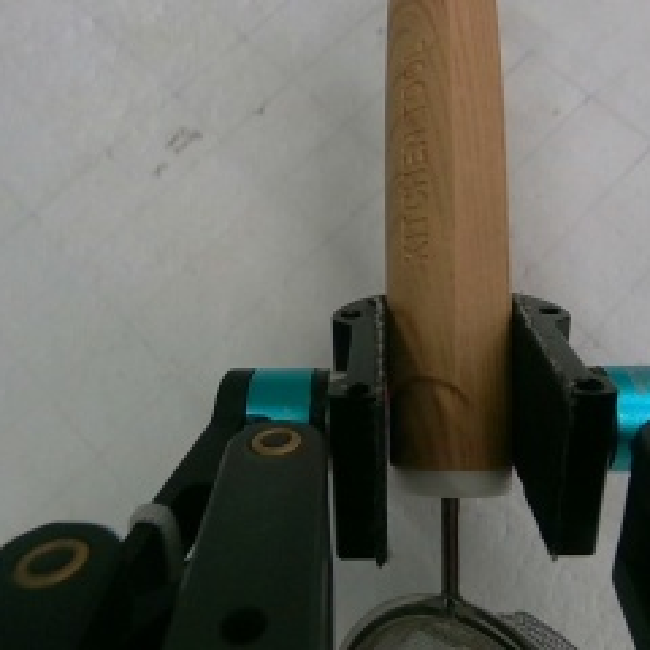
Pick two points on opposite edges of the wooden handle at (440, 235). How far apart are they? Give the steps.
Physical size: about 2.0 cm
Edges: (389, 236), (508, 234)
Apparent size = sqrt((508 - 389)^2 + (236 - 234)^2) = 119 px
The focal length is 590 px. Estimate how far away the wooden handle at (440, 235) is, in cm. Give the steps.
Distance from the camera = focal length * physical size / apparent size = 590 * 2.0 / 119 = 9.9 cm
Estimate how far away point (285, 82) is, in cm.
15.2
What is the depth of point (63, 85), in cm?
15.5
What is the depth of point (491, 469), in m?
0.09
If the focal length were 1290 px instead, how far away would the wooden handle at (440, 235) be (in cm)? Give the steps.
Distance from the camera = focal length * physical size / apparent size = 1290 * 2.0 / 119 = 21.7 cm
